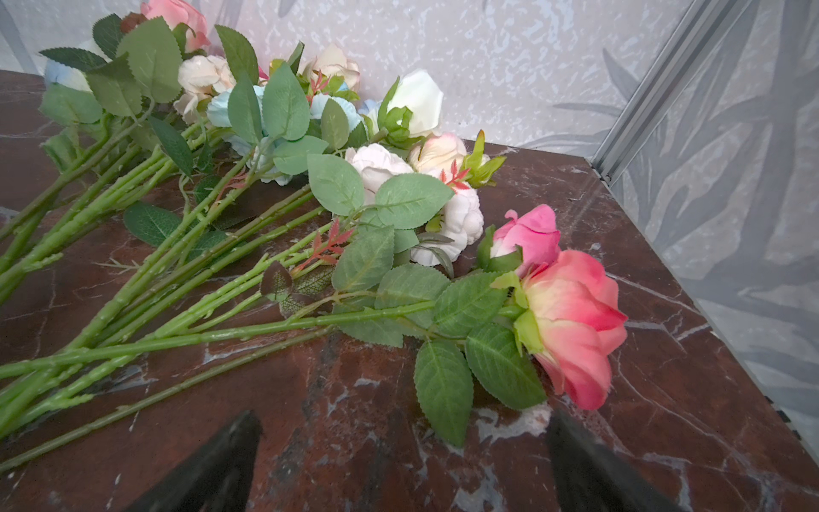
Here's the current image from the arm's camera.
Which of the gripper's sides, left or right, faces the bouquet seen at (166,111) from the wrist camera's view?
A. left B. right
A. left
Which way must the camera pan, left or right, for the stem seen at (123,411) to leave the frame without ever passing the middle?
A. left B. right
B. right
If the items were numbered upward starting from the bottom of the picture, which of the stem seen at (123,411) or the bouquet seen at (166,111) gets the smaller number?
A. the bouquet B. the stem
B. the stem
